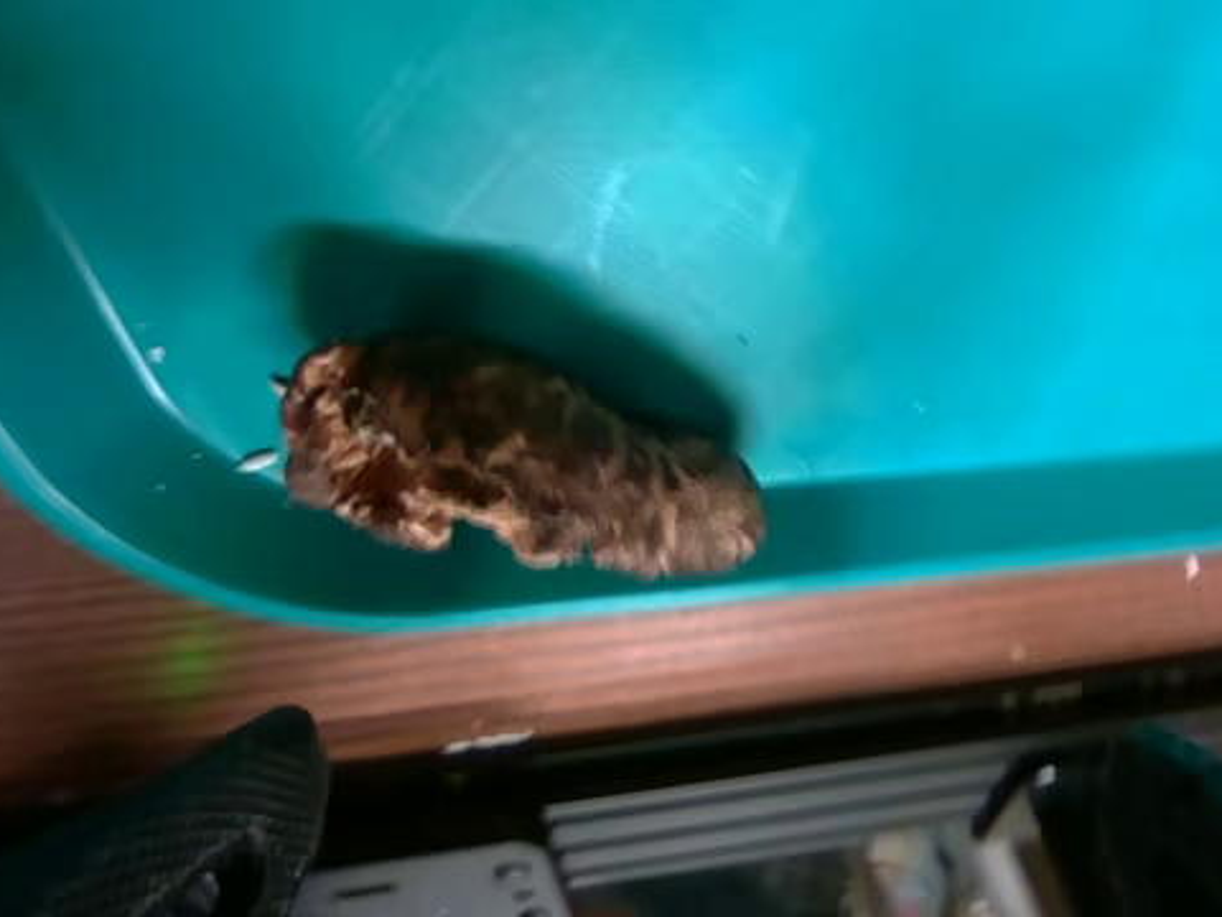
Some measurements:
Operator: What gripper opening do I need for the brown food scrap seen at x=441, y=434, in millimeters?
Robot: Approximately 24 mm.
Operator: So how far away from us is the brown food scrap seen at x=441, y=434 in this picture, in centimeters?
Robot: Approximately 10.3 cm.
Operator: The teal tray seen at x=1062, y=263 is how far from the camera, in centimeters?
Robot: The depth is 12.7 cm.
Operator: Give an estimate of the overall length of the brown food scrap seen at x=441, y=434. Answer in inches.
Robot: Probably 2.7 in.
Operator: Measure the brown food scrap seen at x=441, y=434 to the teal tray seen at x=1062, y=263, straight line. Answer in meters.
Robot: I get 0.095 m.
